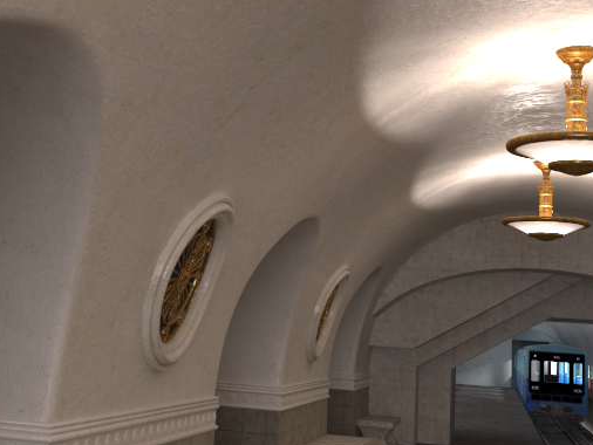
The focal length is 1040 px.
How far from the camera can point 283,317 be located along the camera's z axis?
11.1 m

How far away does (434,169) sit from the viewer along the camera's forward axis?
1171cm

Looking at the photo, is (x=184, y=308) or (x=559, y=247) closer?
(x=184, y=308)

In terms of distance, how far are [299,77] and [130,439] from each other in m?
2.46

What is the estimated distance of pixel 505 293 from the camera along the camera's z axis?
18.1 metres

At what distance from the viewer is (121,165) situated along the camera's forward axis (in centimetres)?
516

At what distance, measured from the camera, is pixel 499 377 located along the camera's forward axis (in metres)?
54.1

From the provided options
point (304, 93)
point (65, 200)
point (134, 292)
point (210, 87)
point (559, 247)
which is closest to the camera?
point (65, 200)

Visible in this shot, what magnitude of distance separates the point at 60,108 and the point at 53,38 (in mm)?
669

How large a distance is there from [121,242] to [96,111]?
1188mm

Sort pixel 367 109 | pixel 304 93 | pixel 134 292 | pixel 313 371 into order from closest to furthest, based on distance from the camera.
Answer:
pixel 134 292, pixel 304 93, pixel 367 109, pixel 313 371

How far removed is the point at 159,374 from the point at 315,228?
3596 millimetres

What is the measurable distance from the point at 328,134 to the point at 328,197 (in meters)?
1.73

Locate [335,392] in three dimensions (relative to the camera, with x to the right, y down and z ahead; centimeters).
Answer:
(61, 271, 1698)

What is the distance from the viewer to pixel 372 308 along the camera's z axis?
1728 centimetres

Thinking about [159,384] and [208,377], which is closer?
[159,384]

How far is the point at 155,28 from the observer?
4522 mm

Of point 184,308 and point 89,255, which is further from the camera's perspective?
point 184,308

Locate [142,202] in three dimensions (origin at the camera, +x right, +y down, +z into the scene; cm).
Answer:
(-85, -11, 568)

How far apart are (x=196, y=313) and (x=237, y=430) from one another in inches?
162

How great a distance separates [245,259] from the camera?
8.30 metres

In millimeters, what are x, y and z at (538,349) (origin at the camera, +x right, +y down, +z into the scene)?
(8743, 4569, 39119)

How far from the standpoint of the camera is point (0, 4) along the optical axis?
11.4 ft
